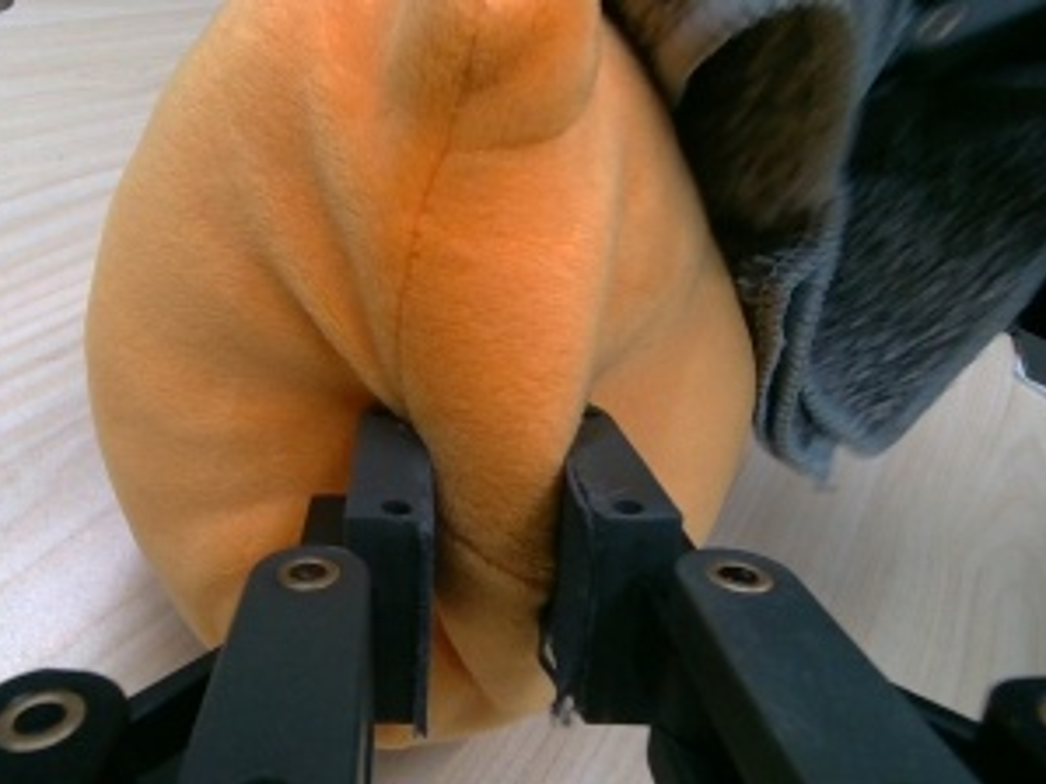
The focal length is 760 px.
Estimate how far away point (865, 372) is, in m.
0.147
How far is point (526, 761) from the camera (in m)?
0.153
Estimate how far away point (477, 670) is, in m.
0.096
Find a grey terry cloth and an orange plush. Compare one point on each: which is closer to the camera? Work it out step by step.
Grey terry cloth: at (890, 201), depth ≈ 12.9 cm
Orange plush: at (404, 236), depth ≈ 7.8 cm
Depths: 7.8 < 12.9
Closer: orange plush
